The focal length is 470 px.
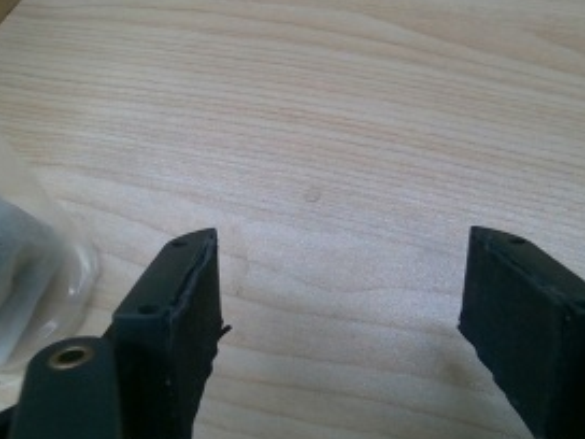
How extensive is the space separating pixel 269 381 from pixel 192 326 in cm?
5.0

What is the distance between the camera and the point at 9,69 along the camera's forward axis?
0.649ft

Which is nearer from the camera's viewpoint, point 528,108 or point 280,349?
point 280,349

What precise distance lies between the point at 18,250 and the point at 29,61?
11.4cm

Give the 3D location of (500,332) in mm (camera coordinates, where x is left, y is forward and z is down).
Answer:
(-37, 83, 20)

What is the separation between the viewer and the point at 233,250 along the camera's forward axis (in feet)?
0.461

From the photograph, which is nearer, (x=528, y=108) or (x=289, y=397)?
(x=289, y=397)

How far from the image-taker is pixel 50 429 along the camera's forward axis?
52mm

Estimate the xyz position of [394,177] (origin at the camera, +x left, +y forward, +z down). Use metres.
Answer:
(-0.032, 0.146, -0.013)

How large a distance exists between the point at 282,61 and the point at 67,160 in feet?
0.282

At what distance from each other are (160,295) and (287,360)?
0.190 feet

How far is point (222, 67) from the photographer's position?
7.11 inches

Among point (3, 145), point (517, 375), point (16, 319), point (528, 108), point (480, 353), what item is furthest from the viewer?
point (3, 145)

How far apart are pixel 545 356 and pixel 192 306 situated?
0.183ft

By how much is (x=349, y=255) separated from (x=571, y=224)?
63 mm

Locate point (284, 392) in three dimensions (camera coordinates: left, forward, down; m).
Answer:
(0.002, 0.118, 0.044)

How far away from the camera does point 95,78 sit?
188 millimetres

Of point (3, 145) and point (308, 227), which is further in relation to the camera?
point (3, 145)

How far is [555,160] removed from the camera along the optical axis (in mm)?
141

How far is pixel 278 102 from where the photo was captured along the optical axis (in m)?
0.168

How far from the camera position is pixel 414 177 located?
0.474 feet

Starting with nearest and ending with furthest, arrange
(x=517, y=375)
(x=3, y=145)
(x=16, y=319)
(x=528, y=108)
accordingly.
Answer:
1. (x=517, y=375)
2. (x=16, y=319)
3. (x=528, y=108)
4. (x=3, y=145)

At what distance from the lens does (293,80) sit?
172mm
